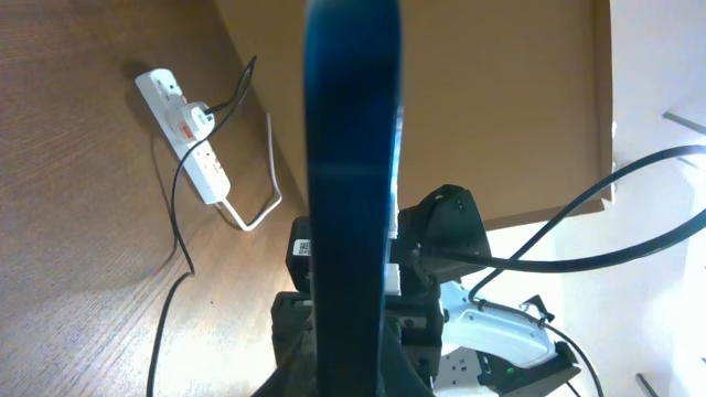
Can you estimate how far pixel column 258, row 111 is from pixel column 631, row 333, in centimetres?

roughly 375.7 centimetres

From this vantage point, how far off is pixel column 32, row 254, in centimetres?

roughly 30.3 centimetres

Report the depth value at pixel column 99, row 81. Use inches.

roughly 16.6 inches

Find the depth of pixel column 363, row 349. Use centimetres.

roughly 6.1 centimetres

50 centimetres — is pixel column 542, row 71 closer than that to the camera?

no

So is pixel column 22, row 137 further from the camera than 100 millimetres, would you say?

yes

